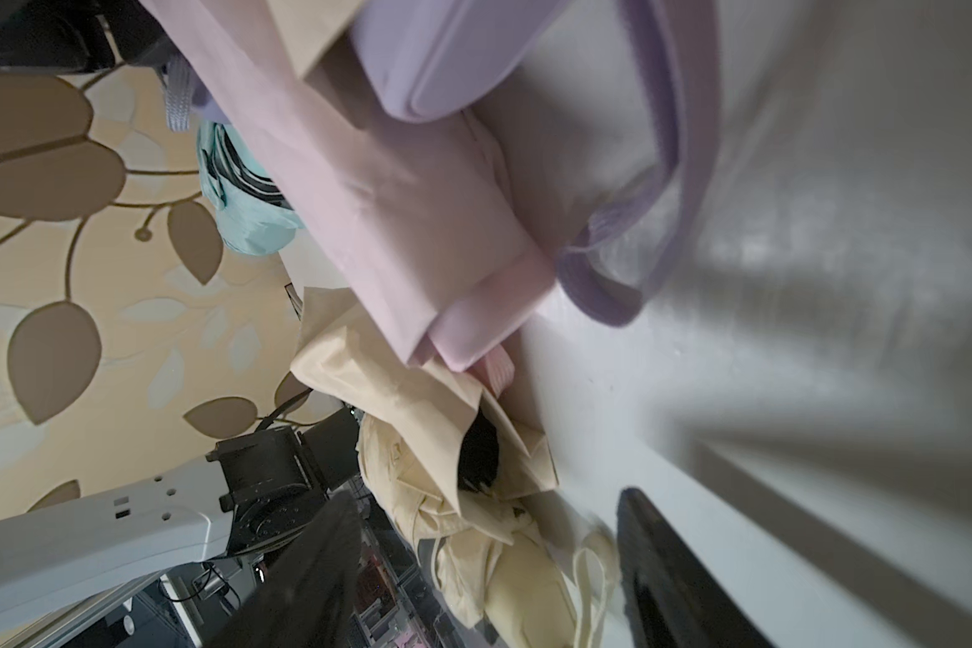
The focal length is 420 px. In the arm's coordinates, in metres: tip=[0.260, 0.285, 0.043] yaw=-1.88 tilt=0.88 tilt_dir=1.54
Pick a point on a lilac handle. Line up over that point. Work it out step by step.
Lilac handle: at (609, 300)
Spot straight below the gripper: (591, 415)
Error right in the image ≈ -0.001 m
Error up in the image ≈ 0.040 m
Image right, in the arm's axes = (cos(yaw), sin(yaw)) = (cos(-1.88), sin(-1.88)) = (-0.304, -0.953)
Image up, in the arm's axes = (-sin(yaw), cos(yaw)) = (0.953, -0.304)
Move = error right * image right + error up * image up = -0.001 * (-0.304, -0.953) + 0.040 * (0.953, -0.304) = (0.038, -0.011) m
Goal = tip + move = (0.260, 0.285) + (0.038, -0.011) = (0.298, 0.274) m
Length of the move = sqrt(0.038^2 + (-0.011)^2) = 0.040 m
Lined up already (within 0.02 m)? 0.040 >= 0.02, so no
